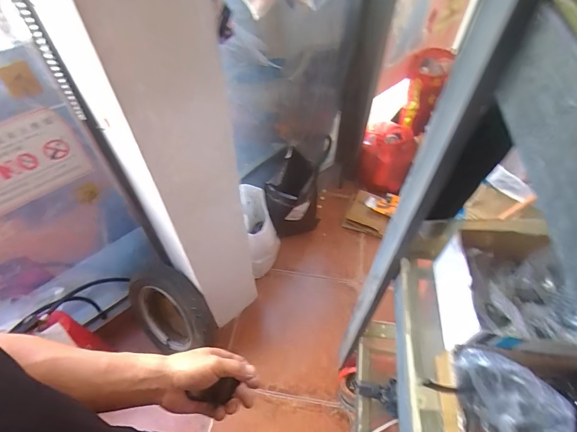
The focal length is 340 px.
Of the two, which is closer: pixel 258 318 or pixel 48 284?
pixel 48 284

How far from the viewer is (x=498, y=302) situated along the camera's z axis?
0.470 m

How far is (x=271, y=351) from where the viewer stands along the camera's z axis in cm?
127.7

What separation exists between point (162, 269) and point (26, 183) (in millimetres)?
433

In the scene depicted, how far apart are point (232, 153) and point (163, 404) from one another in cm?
57.2

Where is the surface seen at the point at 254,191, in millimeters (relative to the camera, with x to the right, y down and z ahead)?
(-130, -93, 1305)

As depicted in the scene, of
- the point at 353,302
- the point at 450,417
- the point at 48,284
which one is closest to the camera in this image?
the point at 450,417

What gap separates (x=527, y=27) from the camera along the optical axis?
312 millimetres

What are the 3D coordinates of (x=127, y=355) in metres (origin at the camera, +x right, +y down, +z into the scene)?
(-0.192, 0.167, 0.404)

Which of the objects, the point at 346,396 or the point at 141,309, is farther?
the point at 141,309

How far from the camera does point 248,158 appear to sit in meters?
1.313

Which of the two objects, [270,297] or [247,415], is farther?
[270,297]

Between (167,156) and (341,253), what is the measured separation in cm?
103.4

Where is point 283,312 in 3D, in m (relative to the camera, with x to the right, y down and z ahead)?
(-0.019, 0.396, 1.374)

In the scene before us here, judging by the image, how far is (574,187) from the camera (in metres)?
0.232

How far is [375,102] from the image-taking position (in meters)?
1.717

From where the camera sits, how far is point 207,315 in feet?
3.476

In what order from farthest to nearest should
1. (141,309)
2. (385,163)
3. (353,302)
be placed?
1. (385,163)
2. (353,302)
3. (141,309)

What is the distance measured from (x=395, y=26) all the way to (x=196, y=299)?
4.724ft

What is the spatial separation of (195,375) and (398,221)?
45.5 centimetres

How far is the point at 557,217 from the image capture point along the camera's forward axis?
24.3cm

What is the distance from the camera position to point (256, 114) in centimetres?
121.4

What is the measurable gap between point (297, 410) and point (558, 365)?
905 mm
